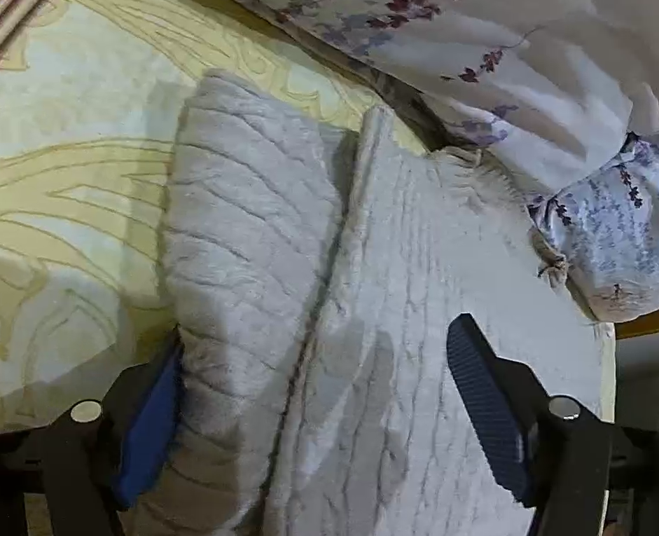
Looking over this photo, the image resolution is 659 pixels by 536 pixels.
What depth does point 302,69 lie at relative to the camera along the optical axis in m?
0.169

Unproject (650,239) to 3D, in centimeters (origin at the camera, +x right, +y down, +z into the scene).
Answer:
(28.8, -1.5, 30.9)

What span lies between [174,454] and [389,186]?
0.388 ft

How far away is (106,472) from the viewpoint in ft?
0.207

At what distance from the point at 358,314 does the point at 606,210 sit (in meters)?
0.269

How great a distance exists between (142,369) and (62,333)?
25 millimetres

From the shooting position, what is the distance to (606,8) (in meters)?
0.124

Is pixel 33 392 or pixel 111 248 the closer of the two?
pixel 33 392

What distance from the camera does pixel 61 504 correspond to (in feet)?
0.170

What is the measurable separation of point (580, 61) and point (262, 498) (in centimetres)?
21.9

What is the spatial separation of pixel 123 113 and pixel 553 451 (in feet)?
0.453

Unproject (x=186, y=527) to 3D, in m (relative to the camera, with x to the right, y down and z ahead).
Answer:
(-0.035, 0.065, 0.089)

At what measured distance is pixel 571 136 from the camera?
0.207m

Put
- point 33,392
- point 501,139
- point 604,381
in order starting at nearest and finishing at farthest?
point 33,392, point 501,139, point 604,381

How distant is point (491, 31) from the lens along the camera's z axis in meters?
0.150

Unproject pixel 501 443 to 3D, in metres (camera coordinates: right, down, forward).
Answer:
(0.037, 0.039, 0.083)

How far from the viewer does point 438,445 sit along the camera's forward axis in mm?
159

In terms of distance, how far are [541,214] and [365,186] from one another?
0.760 ft

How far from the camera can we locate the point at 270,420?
0.106 meters

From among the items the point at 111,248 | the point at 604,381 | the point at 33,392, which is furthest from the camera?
the point at 604,381

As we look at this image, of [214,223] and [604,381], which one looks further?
[604,381]

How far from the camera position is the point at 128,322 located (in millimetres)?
106

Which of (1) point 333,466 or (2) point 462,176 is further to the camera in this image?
(2) point 462,176
